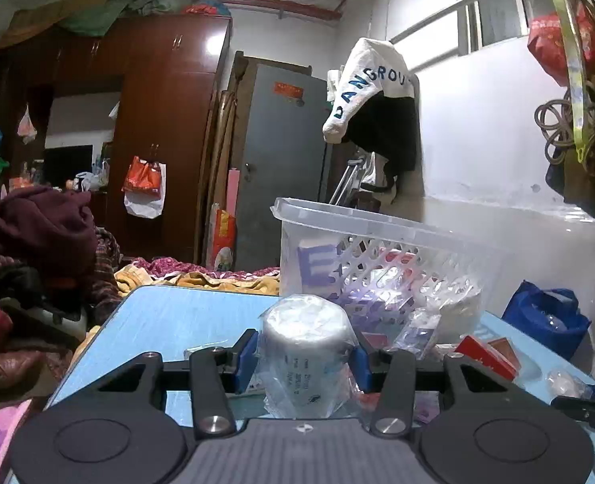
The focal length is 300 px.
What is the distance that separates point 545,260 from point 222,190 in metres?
2.46

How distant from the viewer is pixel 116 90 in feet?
7.24

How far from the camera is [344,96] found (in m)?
1.16

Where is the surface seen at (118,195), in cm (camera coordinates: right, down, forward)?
(-143.6, -40.3, 206.8)

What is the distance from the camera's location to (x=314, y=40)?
2.66 metres

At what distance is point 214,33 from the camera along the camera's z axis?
1.97 metres

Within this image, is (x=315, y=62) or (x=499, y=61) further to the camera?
(x=315, y=62)

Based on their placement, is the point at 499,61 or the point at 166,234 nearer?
the point at 499,61

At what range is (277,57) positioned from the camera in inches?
103.65

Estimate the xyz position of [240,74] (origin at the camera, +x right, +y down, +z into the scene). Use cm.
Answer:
(-56.8, -167.5, 258.3)

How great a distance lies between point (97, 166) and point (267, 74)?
70.42 inches

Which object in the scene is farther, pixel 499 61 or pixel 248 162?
pixel 248 162

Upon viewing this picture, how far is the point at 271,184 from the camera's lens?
8.830ft

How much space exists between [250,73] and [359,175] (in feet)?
5.22

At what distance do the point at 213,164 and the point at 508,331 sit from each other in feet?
8.30

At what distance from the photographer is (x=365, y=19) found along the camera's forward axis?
1949 millimetres

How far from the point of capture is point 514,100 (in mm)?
748
